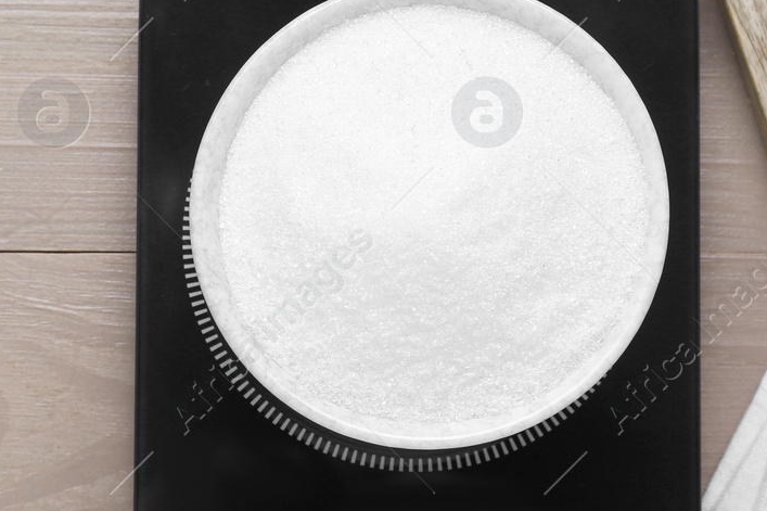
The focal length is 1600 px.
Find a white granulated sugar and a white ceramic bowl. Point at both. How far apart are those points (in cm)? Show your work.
White granulated sugar: pixel (430, 220), depth ≈ 39.2 cm
White ceramic bowl: pixel (261, 78), depth ≈ 41.5 cm
Gap in the image plane ≈ 5.6 cm
Depth gap = 41.5 - 39.2 = 2.3 cm
Distance = √(gap in the image plane² + depth gap²) = √(5.6² + 2.3²) = 6.1 cm
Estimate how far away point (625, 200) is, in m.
0.408
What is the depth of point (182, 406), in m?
0.477
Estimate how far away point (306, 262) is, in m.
0.400
